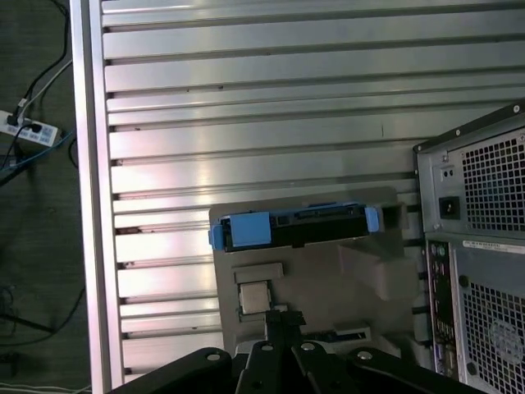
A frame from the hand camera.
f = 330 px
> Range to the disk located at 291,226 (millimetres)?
That's 223mm.
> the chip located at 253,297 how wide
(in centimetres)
Maybe 3.2cm.
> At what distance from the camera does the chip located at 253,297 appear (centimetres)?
35.7cm or so.
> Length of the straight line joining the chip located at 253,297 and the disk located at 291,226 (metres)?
0.163m
